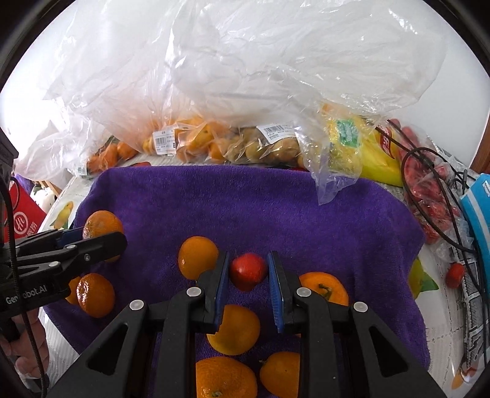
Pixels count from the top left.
(1) Hey, which is nearer the camera, the purple towel at (364, 238) or the small red tomato at (247, 268)?
A: the small red tomato B: the purple towel
Solution: A: the small red tomato
(2) How broad is the small red tomato at (247, 268)?
A: 0.02m B: 0.04m
Solution: A: 0.02m
